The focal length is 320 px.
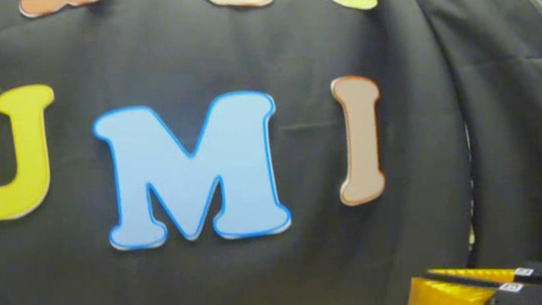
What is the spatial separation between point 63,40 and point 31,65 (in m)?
0.095

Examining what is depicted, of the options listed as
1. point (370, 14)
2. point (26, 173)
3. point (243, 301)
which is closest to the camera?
point (26, 173)

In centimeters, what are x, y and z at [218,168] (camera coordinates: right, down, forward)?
(-10.9, 3.7, 65.0)

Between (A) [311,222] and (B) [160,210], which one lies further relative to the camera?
(A) [311,222]

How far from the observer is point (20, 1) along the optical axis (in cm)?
50.5

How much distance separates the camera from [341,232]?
2.355ft

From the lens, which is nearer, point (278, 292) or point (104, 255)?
point (104, 255)

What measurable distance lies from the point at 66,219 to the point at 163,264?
0.764ft

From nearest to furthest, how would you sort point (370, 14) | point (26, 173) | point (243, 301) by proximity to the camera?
point (26, 173)
point (243, 301)
point (370, 14)

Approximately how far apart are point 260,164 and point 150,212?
0.854 feet

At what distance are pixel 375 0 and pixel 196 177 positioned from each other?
0.845 meters

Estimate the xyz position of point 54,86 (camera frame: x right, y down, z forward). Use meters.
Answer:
(-0.421, -0.172, 0.528)

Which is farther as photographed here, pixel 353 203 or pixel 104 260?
pixel 353 203

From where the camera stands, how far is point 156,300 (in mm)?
577

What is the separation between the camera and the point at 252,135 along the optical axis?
0.691m

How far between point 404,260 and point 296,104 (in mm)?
494

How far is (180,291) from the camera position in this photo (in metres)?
0.603

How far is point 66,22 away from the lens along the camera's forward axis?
0.552 meters

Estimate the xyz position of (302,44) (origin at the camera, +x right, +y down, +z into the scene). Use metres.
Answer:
(0.101, -0.309, 0.776)

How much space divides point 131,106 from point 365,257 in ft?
2.175

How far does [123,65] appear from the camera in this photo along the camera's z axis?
1.971 ft

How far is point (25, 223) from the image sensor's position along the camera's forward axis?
1.549 feet

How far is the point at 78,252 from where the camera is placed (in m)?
0.515
